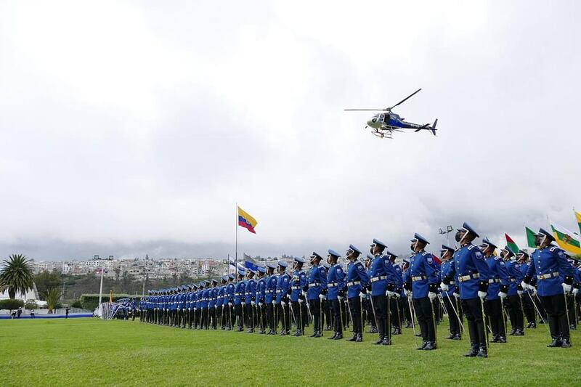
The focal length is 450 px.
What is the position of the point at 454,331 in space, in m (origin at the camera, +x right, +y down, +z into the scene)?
(4.76, 4.01, 12.98)

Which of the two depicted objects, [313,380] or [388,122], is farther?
[388,122]

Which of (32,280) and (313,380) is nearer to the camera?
(313,380)

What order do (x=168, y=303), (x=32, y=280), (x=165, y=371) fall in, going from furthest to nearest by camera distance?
(x=32, y=280)
(x=168, y=303)
(x=165, y=371)

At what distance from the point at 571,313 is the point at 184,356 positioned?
14.0 m

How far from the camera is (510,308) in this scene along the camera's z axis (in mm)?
14375

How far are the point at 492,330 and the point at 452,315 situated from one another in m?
1.74

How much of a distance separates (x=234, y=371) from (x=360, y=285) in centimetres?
668

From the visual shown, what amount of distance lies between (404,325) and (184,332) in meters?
9.91

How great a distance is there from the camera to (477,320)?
9305mm

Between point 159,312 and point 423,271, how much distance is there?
1158 inches

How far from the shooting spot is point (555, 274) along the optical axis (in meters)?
10.7

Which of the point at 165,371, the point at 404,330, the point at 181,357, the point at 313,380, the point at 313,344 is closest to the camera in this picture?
the point at 313,380

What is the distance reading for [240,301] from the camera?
22.3 m

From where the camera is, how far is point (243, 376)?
24.2 ft

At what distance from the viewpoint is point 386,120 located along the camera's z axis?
1363 inches

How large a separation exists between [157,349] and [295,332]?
6435mm

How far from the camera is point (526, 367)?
7.27 meters

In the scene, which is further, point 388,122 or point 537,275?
point 388,122

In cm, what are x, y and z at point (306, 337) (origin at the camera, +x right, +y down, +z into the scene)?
(53, 487, 1505)

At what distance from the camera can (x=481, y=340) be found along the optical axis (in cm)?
902

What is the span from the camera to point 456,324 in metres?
12.9

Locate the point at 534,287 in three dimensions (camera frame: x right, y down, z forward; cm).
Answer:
(750, 287, 1370)
